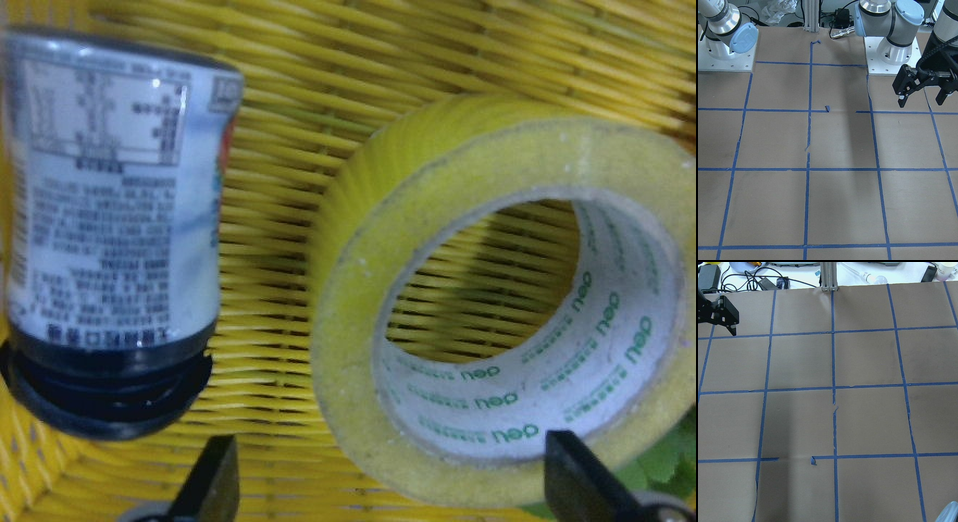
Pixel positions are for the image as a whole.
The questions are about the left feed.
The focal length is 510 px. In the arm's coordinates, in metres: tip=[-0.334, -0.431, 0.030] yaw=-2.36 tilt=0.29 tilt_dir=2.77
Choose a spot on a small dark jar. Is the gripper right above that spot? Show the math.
Small dark jar: pixel (108, 218)
Where the gripper would land: (388, 444)
Offset right in the image ≈ -0.061 m
Offset up in the image ≈ 0.086 m
Image right, in the arm's axes = (cos(yaw), sin(yaw)) = (cos(-2.36), sin(-2.36)) = (-0.710, -0.704)
Image up, in the arm's axes = (-sin(yaw), cos(yaw)) = (0.704, -0.710)
Move = offset right × image right + offset up × image up = -0.061 × (-0.710, -0.704) + 0.086 × (0.704, -0.710) = (0.104, -0.018) m
New position = tip + move = (-0.334, -0.431) + (0.104, -0.018) = (-0.230, -0.449) m
Distance to move = √(0.104² + (-0.018)²) = 0.106 m
Lined up (within 0.02 m)? 0.106 ≥ 0.02, so no
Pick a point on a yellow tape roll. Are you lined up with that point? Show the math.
Yellow tape roll: pixel (354, 262)
Where the gripper would land: (388, 444)
Offset right in the image ≈ -0.012 m
Offset up in the image ≈ 0.072 m
Image right, in the arm's axes = (cos(yaw), sin(yaw)) = (cos(-2.36), sin(-2.36)) = (-0.710, -0.704)
Image up, in the arm's axes = (-sin(yaw), cos(yaw)) = (0.704, -0.710)
Move = offset right × image right + offset up × image up = -0.012 × (-0.710, -0.704) + 0.072 × (0.704, -0.710) = (0.059, -0.043) m
New position = tip + move = (-0.334, -0.431) + (0.059, -0.043) = (-0.275, -0.474) m
Distance to move = √(0.059² + (-0.043)²) = 0.073 m
Lined up (within 0.02 m)? 0.073 ≥ 0.02, so no
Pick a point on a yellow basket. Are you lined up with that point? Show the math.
Yellow basket: pixel (326, 66)
Where the gripper would land: (388, 444)
Offset right in the image ≈ -0.012 m
Offset up in the image ≈ 0.112 m
Image right, in the arm's axes = (cos(yaw), sin(yaw)) = (cos(-2.36), sin(-2.36)) = (-0.710, -0.704)
Image up, in the arm's axes = (-sin(yaw), cos(yaw)) = (0.704, -0.710)
Move = offset right × image right + offset up × image up = -0.012 × (-0.710, -0.704) + 0.112 × (0.704, -0.710) = (0.087, -0.071) m
New position = tip + move = (-0.334, -0.431) + (0.087, -0.071) = (-0.247, -0.502) m
Distance to move = √(0.087² + (-0.071)²) = 0.112 m
Lined up (within 0.02 m)? 0.112 ≥ 0.02, so no
